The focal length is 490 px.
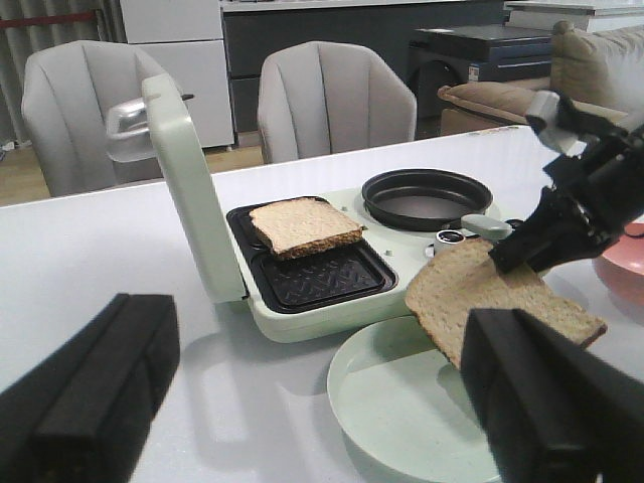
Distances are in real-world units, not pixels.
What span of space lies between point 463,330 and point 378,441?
0.110m

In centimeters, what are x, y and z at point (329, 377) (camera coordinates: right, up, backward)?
(0.6, -13.4, -41.8)

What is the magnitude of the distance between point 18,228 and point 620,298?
32.02 inches

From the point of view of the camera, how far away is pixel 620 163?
14.80 inches

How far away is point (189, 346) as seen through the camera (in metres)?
0.498

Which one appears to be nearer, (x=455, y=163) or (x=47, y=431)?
(x=47, y=431)

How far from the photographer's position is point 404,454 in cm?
37.5

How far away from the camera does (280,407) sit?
16.80 inches

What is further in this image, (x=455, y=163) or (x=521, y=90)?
(x=521, y=90)

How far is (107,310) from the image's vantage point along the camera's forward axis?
0.092 metres

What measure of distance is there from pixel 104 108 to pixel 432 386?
152.7cm

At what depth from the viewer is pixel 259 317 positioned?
45.2cm

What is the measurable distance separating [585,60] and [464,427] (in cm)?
178.2

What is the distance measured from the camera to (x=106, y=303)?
57.0 cm

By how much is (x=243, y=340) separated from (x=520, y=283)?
0.888 feet

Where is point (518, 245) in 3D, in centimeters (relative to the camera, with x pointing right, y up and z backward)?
(15.8, -2.1, -40.0)

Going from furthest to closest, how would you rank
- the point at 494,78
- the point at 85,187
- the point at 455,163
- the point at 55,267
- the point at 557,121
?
the point at 494,78 > the point at 85,187 > the point at 455,163 > the point at 55,267 > the point at 557,121

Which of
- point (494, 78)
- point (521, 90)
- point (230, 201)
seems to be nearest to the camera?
point (230, 201)

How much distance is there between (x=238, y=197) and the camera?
32.74 inches

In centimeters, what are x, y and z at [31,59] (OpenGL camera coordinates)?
(-86.5, 47.3, -147.9)

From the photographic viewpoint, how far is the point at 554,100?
1.311 ft

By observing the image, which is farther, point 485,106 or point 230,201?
point 485,106

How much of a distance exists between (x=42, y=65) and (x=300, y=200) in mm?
1247
